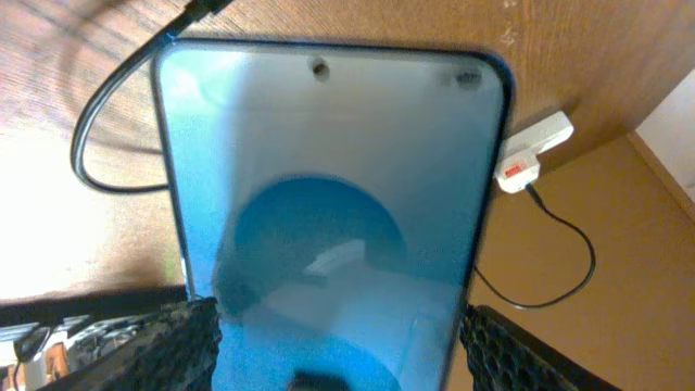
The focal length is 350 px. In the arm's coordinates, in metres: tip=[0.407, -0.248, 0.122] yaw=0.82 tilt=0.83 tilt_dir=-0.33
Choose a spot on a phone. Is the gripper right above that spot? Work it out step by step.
Phone: at (331, 140)
Going straight down, the gripper lands at: (345, 321)
Offset right in the picture: about 0.012 m (measured parallel to the ground, though from here the point appears left of the landing spot)
Offset up in the picture: about 0.034 m
Picture right, in the arm's axes = (cos(yaw), sin(yaw)) = (cos(0.82), sin(0.82)) = (0.682, 0.731)
Picture up, in the arm's axes = (-sin(yaw), cos(yaw)) = (-0.731, 0.682)
Move = offset right * picture right + offset up * picture up = 0.012 * (0.682, 0.731) + 0.034 * (-0.731, 0.682) = (-0.017, 0.032) m
Goal = tip + move = (0.407, -0.248) + (-0.017, 0.032) = (0.390, -0.216) m
Distance to move = sqrt((-0.017)^2 + 0.032^2) = 0.036 m
Lined up (within 0.02 m)? 0.036 >= 0.02, so no
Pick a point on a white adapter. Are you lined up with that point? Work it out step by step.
White adapter: at (517, 172)
Going straight down, the gripper lands at: (345, 321)
Offset right in the picture: about 0.259 m
Offset up in the picture: about -0.282 m (measured parallel to the ground, though from here the point appears above the landing spot)
Picture right, in the arm's axes = (cos(yaw), sin(yaw)) = (cos(0.82), sin(0.82)) = (0.682, 0.731)
Picture up, in the arm's axes = (-sin(yaw), cos(yaw)) = (-0.731, 0.682)
Move = offset right * picture right + offset up * picture up = 0.259 * (0.682, 0.731) + (-0.282) * (-0.731, 0.682) = (0.383, -0.003) m
Goal = tip + move = (0.407, -0.248) + (0.383, -0.003) = (0.790, -0.251) m
Distance to move = sqrt(0.383^2 + (-0.003)^2) = 0.383 m
Lined up (within 0.02 m)? 0.383 >= 0.02, so no
